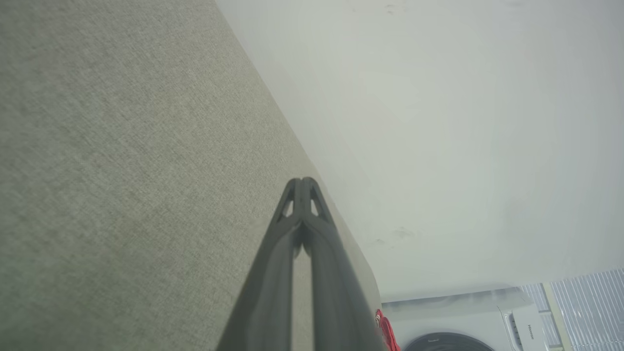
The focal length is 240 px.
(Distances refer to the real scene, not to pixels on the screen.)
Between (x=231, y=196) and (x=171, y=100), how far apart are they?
9.7 centimetres

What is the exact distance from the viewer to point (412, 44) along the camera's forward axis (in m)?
0.53

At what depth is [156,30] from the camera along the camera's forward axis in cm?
20.3

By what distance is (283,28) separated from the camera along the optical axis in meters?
0.54

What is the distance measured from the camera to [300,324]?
0.26 meters

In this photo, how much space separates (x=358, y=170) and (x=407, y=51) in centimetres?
35.3

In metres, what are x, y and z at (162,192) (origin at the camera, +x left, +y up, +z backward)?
(0.105, -0.018, -0.165)

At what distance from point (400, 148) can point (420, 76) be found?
206 millimetres

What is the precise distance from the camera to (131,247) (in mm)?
139

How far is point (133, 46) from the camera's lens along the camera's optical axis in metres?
0.18

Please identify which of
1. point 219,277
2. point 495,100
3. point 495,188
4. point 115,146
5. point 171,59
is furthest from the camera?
point 495,188

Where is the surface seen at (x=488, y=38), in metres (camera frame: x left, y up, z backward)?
(-0.390, 0.283, -0.509)

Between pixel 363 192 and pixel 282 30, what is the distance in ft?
1.75

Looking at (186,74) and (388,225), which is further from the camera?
(388,225)

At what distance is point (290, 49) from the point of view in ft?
1.86

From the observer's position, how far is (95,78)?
0.15 metres

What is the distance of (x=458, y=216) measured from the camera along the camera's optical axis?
0.82 meters

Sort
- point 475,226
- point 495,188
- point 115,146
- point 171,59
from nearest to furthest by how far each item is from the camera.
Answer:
point 115,146 → point 171,59 → point 495,188 → point 475,226

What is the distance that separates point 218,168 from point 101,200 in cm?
9.5

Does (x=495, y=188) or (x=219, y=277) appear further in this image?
(x=495, y=188)

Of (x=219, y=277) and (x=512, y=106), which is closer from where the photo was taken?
(x=219, y=277)

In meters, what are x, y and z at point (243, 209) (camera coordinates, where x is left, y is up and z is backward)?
(0.066, -0.042, -0.233)

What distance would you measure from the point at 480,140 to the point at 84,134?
79.4cm
